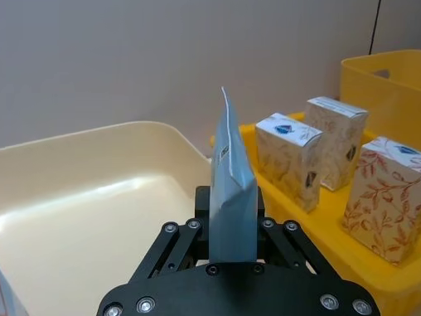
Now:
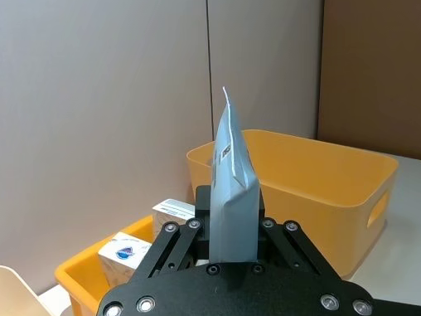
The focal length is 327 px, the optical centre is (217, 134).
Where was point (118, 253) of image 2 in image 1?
[276, 128]
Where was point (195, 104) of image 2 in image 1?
[361, 7]
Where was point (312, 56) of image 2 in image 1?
out of view
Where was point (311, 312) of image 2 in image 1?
on the gripper
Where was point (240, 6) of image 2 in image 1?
out of view
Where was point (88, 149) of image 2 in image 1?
[248, 34]
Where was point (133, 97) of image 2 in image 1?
out of view
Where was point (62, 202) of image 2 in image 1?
[217, 83]
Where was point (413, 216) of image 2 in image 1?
out of view
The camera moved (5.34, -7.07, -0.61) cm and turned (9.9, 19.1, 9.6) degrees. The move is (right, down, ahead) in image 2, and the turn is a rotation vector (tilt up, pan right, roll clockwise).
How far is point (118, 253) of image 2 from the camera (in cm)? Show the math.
Match in image 1: (276, 128)
Lens distortion: small
Without the rotation = (276, 128) rotated by (-9.9, -19.1, -9.6) degrees = (169, 184)
Disparity in y = 184 − 253 = -69 px
Pixels from centre = 184 − 134 = 50 px
Depth = (focal length × move down − pixels from centre × move ahead) ÷ disparity = (327 × (-7.07) − 50 × (-0.61)) ÷ (-69) = (-2311.89 − (-30.5)) ÷ (-69) = -2281.39 ÷ (-69) = 33.1 cm
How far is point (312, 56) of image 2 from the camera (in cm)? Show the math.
Match in image 1: out of view, so can't triangulate
Estimated depth ≈ 88.4 cm
